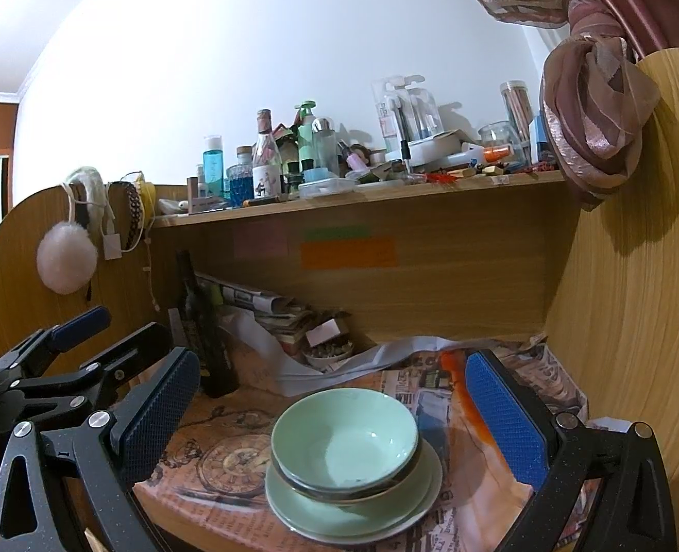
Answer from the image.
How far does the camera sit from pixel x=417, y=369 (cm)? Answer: 60.7 centimeters.
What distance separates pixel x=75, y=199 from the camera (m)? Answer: 0.386 meters.
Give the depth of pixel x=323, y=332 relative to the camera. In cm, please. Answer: 63.4 centimeters.
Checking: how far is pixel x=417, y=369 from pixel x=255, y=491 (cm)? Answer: 40.0 centimeters.
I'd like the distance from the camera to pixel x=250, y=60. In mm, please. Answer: 644 millimeters.
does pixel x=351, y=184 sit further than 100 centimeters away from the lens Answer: Nope.
